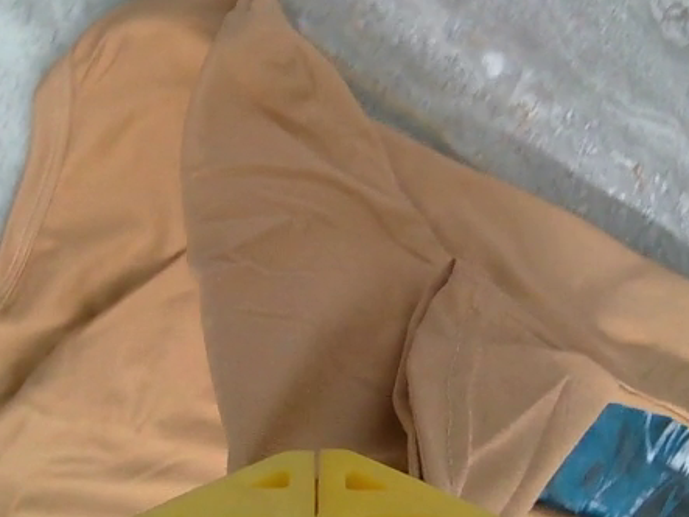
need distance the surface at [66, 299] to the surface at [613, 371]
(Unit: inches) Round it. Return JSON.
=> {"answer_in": 10}
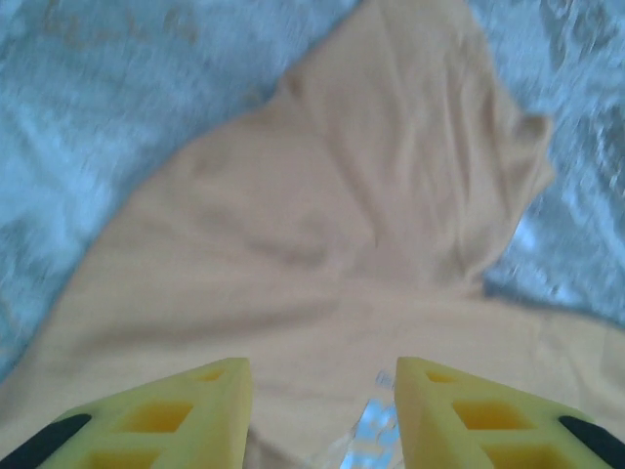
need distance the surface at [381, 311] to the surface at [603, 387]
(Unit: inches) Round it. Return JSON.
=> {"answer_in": 7}
